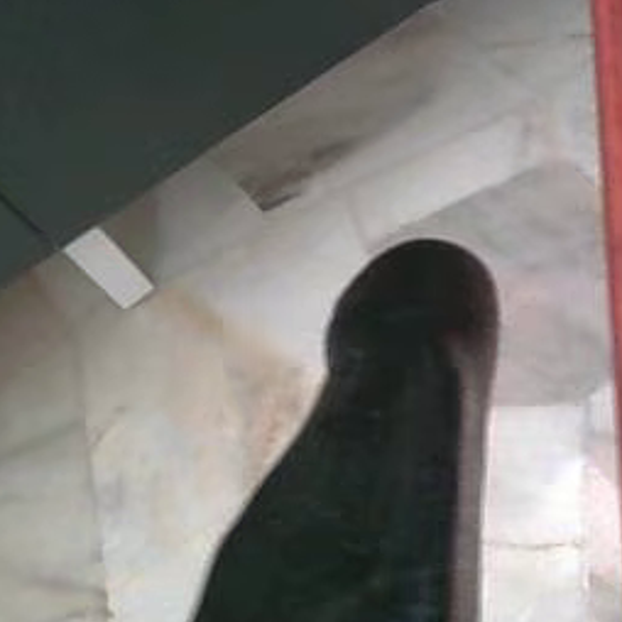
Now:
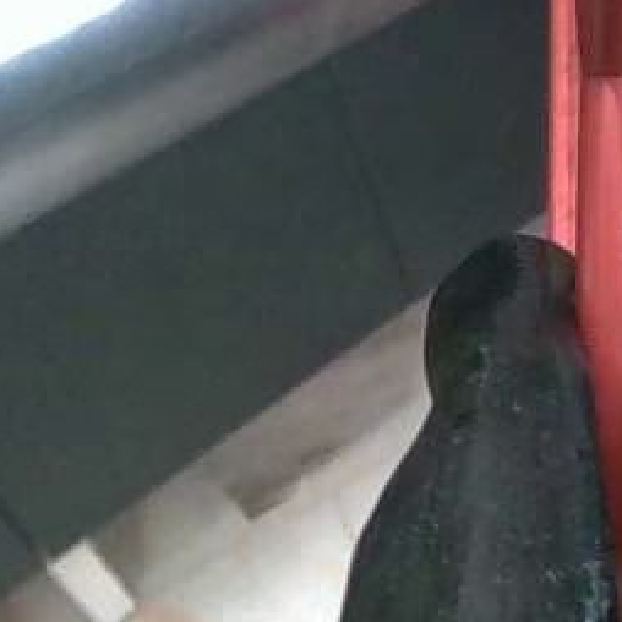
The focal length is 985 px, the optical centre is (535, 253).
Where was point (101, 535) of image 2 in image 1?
[111, 225]
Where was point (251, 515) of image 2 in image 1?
[264, 207]
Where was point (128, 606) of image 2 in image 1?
[146, 287]
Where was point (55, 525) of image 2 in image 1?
[59, 213]
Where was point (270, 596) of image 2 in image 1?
[283, 288]
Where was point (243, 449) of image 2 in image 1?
[258, 140]
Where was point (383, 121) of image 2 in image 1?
out of view
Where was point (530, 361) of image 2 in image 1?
on the gripper
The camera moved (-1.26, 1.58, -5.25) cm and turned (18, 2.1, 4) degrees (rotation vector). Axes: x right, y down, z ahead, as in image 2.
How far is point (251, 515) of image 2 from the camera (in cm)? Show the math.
Same point in image 1: (264, 207)
Lens distortion: small
With the camera's turn undone = (264, 207) rotated by (-18, -2.1, -4) degrees = (222, 546)
Shift in y = 546 - 515 = 31 px
Pixels from centre = 546 - 253 = 293 px
Depth = (focal length * move down - pixels from centre * move ahead) / shift = (985 * 1.58 - 293 * (-5.25)) / 31 = (1556.3 - (-1538.25)) / 31 = 3094.55 / 31 = 99.8 cm
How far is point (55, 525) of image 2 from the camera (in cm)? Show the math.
Same point in image 1: (59, 213)
Lens distortion: small
With the camera's turn undone = (59, 213) rotated by (-18, -2.1, -4) degrees = (1, 569)
Shift in x = 1 - 55 = -54 px
Pixels from centre = 1 - 535 = -534 px
Depth = (focal length * move right - pixels from centre * move ahead) / shift = (985 * (-1.26) - (-534) * (-5.25)) / (-54) = (-1241.1 - 2803.5) / (-54) = -4044.6 / (-54) = 74.9 cm
